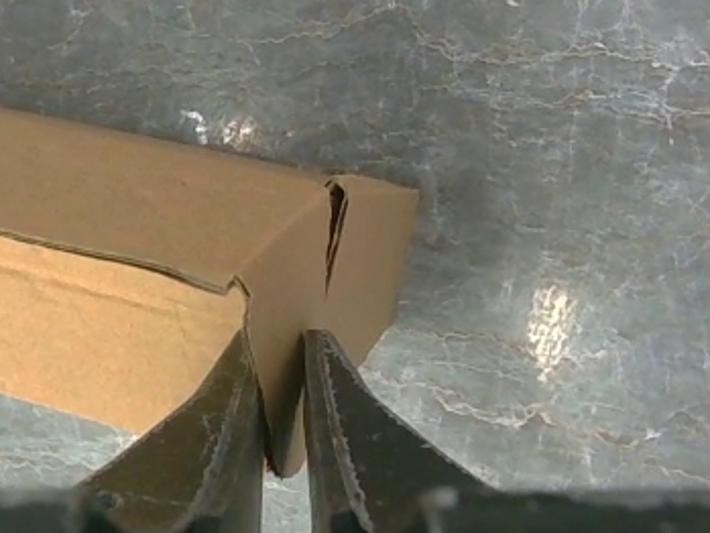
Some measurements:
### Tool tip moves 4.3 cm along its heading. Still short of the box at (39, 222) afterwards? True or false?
false

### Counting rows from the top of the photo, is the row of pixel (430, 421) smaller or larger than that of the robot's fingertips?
larger

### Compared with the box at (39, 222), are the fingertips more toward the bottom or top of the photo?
bottom

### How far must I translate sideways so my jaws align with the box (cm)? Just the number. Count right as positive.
-4.8

